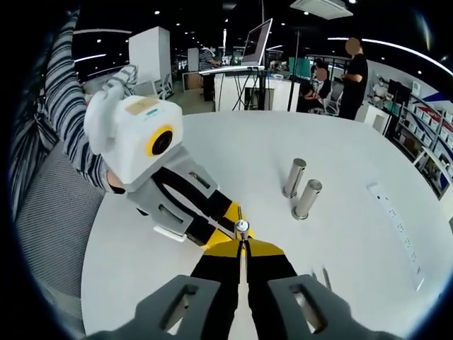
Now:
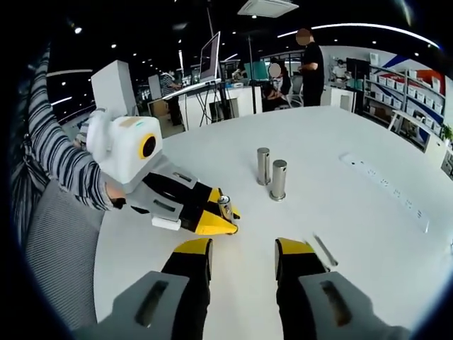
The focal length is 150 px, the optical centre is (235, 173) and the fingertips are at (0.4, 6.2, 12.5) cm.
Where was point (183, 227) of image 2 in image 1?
[190, 239]
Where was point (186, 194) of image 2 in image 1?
[200, 203]
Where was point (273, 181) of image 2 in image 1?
[301, 199]
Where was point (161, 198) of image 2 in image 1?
[169, 204]
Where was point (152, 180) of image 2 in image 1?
[162, 179]
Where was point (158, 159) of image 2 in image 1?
[174, 152]
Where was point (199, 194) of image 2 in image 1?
[215, 206]
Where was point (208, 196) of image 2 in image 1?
[225, 211]
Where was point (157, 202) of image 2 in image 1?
[163, 208]
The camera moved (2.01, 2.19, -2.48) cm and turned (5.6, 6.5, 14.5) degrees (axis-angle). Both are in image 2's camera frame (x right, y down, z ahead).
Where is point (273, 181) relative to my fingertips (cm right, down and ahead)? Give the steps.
Match in image 1: (301, 199)
Lens distortion: too large to triangulate
Depth ≈ 21.7 cm
Right of the camera = (x − centre x) × depth / focal length = (273 − 235) × 21.7 / 150 = 5.5 cm
Down from the camera = (y − centre y) × depth / focal length = (181 − 173) × 21.7 / 150 = 1.2 cm
Offset = (right, down, depth) − fingertips = (5.5, 1.2, 21.7) − (0.4, 6.2, 12.5) = (5.1, -5.0, 9.2) cm
Between the fingers? no
